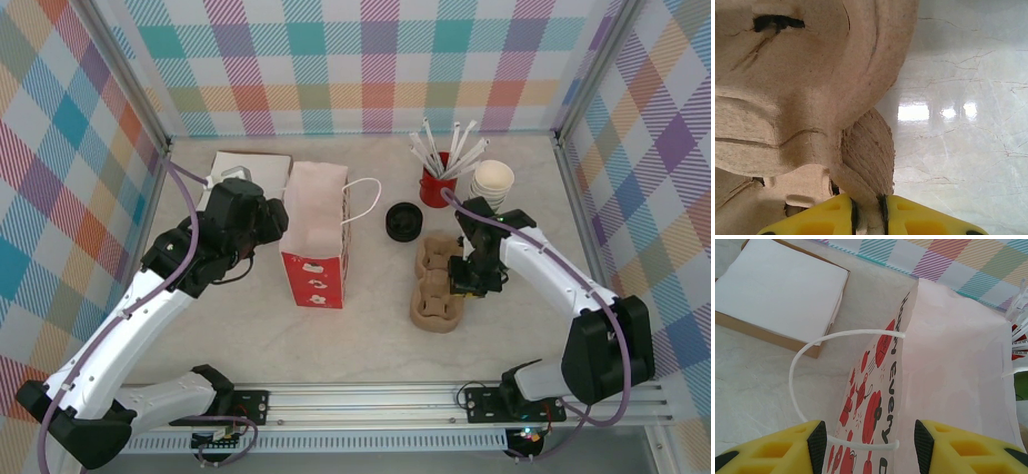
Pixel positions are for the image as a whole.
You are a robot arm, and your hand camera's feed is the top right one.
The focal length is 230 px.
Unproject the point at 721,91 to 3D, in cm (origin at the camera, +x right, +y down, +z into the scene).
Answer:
(-4.5, -0.8, 6.8)

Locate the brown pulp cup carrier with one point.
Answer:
[769, 95]

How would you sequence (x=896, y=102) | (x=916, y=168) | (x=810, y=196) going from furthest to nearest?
(x=916, y=168)
(x=896, y=102)
(x=810, y=196)

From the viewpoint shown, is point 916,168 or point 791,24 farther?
point 916,168

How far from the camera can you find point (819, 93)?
0.246 ft

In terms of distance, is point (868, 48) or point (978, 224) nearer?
point (868, 48)

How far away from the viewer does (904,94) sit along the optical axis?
6.36 inches

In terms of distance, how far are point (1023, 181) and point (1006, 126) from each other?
5.4cm

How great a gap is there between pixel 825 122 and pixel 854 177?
0.022 m

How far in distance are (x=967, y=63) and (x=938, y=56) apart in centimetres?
1.9

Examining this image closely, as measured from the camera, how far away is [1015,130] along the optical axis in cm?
16.3

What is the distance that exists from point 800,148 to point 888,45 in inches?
1.85

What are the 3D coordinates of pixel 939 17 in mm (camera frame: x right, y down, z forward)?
(40, -59, 136)

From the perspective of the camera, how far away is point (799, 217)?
0.070 metres

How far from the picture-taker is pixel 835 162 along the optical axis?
0.077 meters

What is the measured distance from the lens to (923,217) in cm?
7.0

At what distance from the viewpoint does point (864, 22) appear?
0.062 m

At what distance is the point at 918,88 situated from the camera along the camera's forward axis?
0.158 metres
